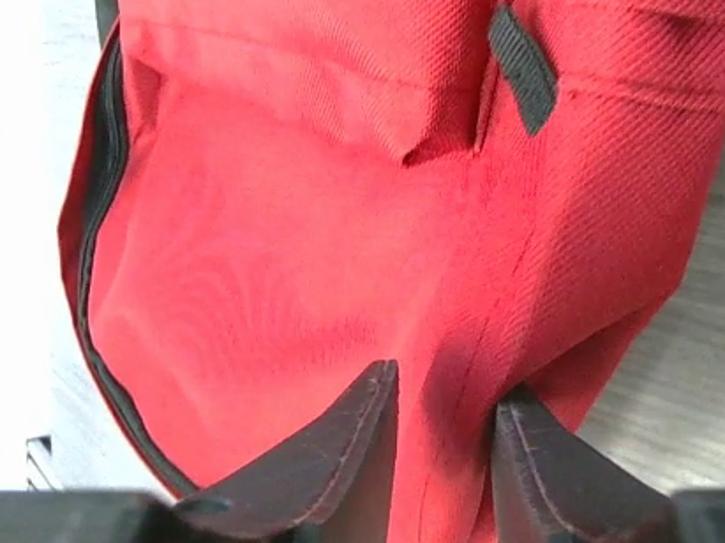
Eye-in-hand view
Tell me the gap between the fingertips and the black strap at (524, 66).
2.6 in.
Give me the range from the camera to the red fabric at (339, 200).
8.5 in.
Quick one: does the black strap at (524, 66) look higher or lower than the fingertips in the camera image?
Higher.
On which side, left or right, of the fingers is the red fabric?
Left.
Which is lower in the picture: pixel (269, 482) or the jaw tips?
Pixel (269, 482).
